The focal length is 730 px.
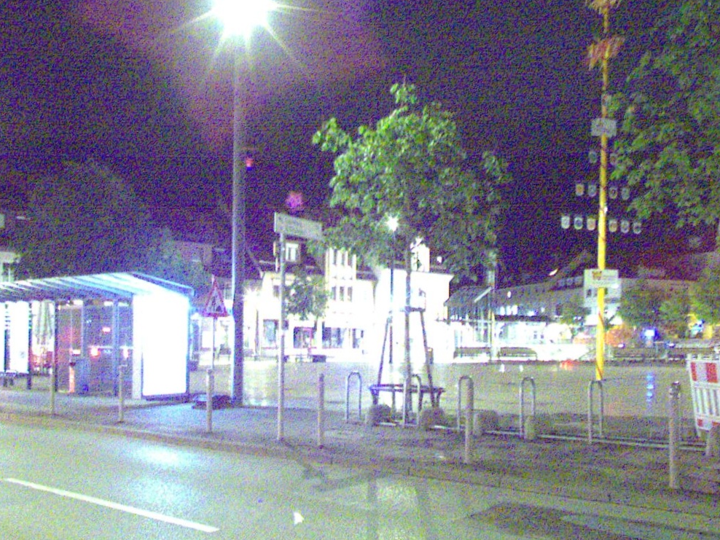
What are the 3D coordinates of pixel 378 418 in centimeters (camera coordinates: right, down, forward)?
(28, 223, 1126)

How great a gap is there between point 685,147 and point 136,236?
1159 inches

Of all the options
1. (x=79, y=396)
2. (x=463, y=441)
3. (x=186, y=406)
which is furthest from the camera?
(x=79, y=396)

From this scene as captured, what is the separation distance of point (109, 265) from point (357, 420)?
24905 mm

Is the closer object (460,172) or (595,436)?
(595,436)

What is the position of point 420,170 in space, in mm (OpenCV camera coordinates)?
(994, -1665, 13146)

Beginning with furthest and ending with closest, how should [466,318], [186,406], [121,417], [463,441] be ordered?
[466,318]
[186,406]
[121,417]
[463,441]

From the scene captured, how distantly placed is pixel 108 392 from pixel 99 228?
15.1 meters

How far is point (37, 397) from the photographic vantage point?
636 inches

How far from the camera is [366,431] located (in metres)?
10.8

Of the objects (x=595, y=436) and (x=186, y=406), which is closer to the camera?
(x=595, y=436)

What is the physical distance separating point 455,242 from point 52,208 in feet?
76.6

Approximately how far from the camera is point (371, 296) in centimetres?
6174

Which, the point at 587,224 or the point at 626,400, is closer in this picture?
the point at 626,400

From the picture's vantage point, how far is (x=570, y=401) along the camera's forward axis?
16.1 meters

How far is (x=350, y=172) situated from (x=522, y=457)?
5.04 meters

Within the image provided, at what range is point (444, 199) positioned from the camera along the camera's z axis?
43.8 feet

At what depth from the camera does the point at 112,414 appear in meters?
12.6

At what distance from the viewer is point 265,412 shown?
511 inches

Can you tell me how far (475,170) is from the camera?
12.4 meters

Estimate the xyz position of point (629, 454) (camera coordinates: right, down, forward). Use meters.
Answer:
(3.07, 2.10, 8.86)

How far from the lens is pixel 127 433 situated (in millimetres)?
10324

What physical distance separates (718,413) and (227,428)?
6.60 metres
